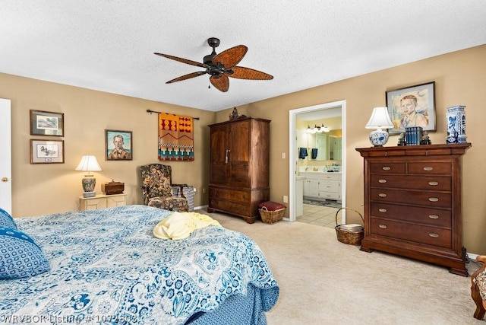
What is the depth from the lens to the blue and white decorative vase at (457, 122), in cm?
247.1
